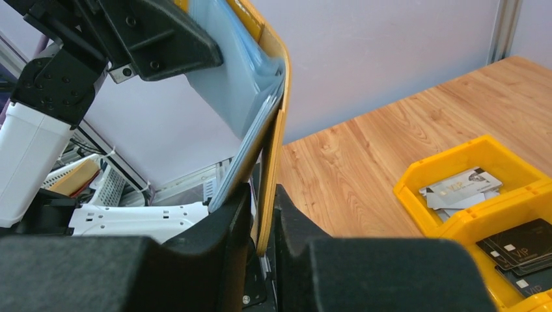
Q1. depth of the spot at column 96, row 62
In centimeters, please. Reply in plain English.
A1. By my estimate, the spot at column 96, row 62 is 26.3 cm from the camera.

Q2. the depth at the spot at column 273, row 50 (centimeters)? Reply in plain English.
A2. The camera is separated from the spot at column 273, row 50 by 12.5 cm.

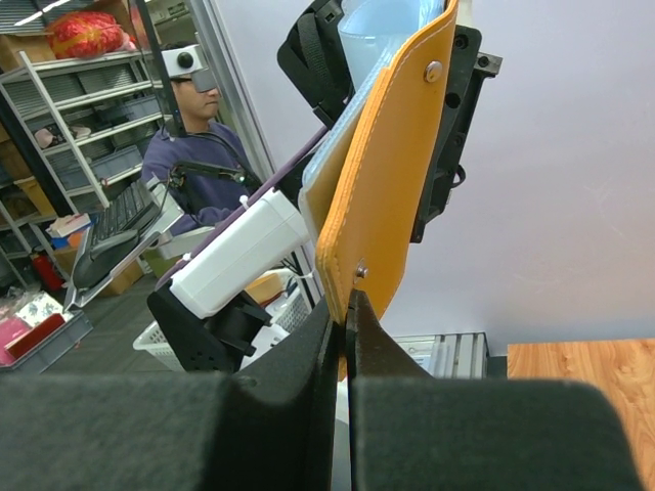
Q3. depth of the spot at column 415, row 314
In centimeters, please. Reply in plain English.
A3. By my estimate, the spot at column 415, row 314 is 80.6 cm from the camera.

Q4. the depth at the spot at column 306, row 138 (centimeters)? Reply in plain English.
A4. The camera is separated from the spot at column 306, row 138 by 71.2 cm.

